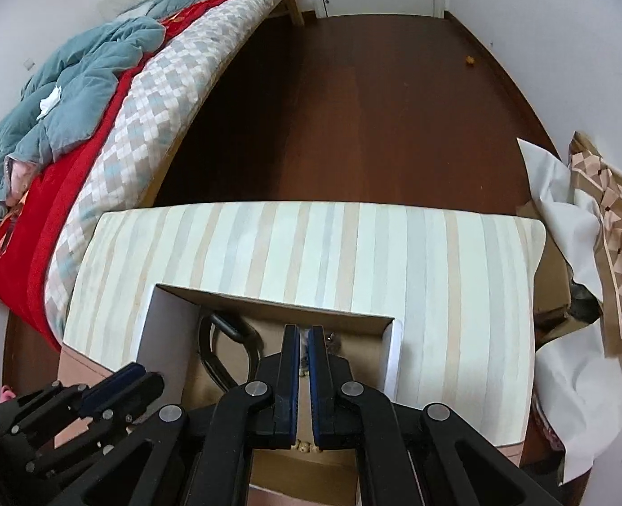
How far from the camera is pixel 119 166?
0.38m

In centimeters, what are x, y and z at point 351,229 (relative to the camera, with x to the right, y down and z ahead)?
(3.7, -2.2, 25.5)

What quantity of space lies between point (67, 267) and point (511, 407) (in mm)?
564

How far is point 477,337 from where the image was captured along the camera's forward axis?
0.636 feet

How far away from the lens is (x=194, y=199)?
91.9 centimetres

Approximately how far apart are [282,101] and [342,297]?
1.09 metres

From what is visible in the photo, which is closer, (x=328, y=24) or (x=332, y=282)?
(x=332, y=282)

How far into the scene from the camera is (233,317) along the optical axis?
21.8cm

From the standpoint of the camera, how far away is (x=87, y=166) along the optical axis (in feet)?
1.19

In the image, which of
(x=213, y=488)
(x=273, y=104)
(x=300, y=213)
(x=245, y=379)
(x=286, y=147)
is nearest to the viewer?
(x=213, y=488)

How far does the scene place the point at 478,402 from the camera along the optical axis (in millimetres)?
171

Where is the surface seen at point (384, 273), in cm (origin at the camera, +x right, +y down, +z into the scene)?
(6.3, 1.8, 23.3)

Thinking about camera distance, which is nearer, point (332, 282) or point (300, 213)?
point (332, 282)

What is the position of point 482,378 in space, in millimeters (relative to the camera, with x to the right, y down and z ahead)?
(142, 101, 179)

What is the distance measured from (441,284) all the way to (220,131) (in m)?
1.11

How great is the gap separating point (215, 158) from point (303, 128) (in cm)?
35.7

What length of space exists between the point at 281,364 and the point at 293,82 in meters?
1.33

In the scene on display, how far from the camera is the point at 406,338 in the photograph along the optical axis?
0.21 m

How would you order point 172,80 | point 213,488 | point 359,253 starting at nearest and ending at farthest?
point 213,488 < point 359,253 < point 172,80

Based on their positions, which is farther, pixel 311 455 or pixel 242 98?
pixel 242 98

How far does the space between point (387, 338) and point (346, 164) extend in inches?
30.28

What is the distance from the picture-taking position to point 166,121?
0.43 m

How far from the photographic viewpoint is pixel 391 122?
2.960 feet
